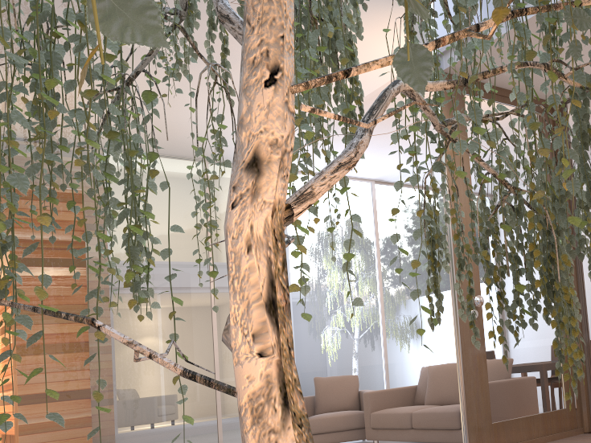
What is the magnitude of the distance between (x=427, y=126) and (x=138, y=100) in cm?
210

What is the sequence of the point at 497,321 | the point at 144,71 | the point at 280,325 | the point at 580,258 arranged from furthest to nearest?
the point at 497,321 > the point at 144,71 > the point at 580,258 > the point at 280,325

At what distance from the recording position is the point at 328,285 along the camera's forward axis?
371cm

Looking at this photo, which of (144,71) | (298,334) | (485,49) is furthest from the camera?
(298,334)

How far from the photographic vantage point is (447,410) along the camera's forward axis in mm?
3865

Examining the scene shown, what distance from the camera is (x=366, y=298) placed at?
3.79m

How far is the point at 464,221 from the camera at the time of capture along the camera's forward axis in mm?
4225

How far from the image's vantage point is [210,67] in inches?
77.7

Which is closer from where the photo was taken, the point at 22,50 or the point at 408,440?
the point at 22,50

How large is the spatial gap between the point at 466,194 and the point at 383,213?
2.09 metres

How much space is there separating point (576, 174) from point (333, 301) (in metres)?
2.09

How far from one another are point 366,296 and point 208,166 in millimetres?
1038

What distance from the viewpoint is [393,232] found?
397 cm

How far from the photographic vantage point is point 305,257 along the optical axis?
12.1ft

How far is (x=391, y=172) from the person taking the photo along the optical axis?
4.05 metres

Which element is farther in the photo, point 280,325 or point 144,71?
point 144,71

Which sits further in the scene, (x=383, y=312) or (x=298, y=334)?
(x=383, y=312)

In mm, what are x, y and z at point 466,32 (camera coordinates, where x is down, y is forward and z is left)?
(-282, 1013, -242)

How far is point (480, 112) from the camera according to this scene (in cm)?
137

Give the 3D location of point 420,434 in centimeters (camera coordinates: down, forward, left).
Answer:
(121, 375, -68)

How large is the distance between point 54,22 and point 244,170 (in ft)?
2.54

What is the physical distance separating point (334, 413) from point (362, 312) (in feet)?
1.85

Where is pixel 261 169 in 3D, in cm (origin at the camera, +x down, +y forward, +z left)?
(-7, 102, 4)
